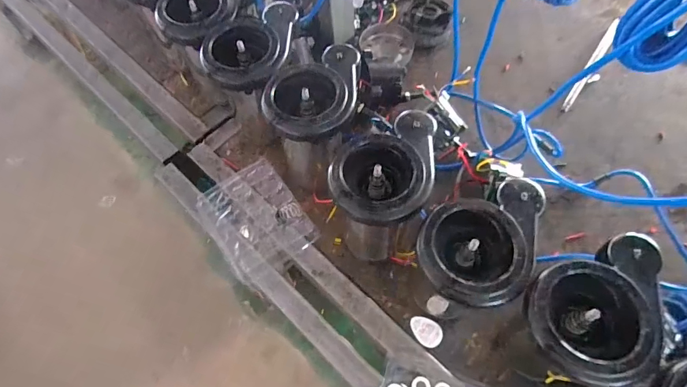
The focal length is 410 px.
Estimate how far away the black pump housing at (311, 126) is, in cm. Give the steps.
Edge pixels: (357, 49), (296, 182)
Physical size ≈ 22.3 cm
Apparent size = √((357 - 296)² + (182 - 49)²) = 146 px
Distance from the camera = focal length · physical size / apparent size = 410 · 22.3 / 146 = 62.6 cm
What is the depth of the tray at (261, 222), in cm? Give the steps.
Edge pixels: (225, 179), (290, 266)
Physical size ≈ 17.4 cm
Apparent size = √((290 - 225)² + (266 - 179)²) = 109 px
Distance from the camera = focal length · physical size / apparent size = 410 · 17.4 / 109 = 65.4 cm
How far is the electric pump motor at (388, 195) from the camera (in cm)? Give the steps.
Edge pixels: (431, 115), (346, 245)
Physical size ≈ 21.9 cm
Apparent size = √((431 - 346)² + (245 - 115)²) = 155 px
Distance from the camera = focal length · physical size / apparent size = 410 · 21.9 / 155 = 57.9 cm
